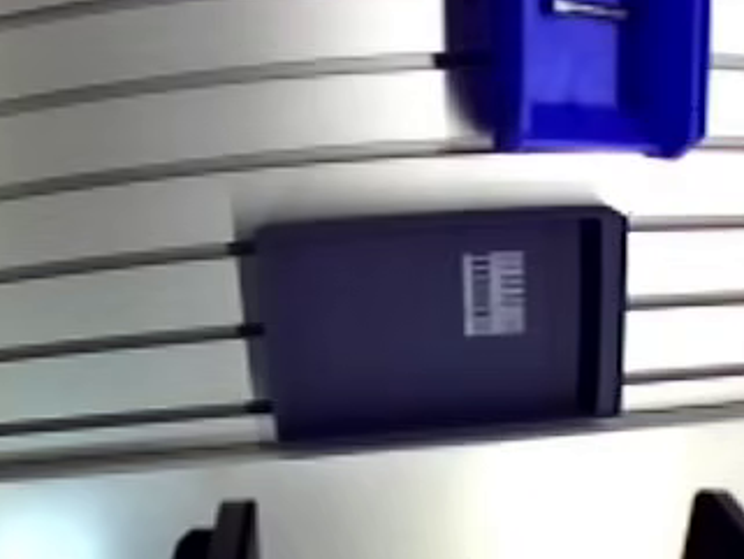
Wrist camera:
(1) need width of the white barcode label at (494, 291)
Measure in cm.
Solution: I'd say 3.6 cm.
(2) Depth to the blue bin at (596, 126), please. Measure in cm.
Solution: Close to 45.9 cm.
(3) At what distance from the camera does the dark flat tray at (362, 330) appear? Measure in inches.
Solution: 20.5 in, roughly.
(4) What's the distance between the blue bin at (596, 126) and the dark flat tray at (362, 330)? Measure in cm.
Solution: I get 18.0 cm.
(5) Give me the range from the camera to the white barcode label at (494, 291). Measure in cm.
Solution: The depth is 51.2 cm.
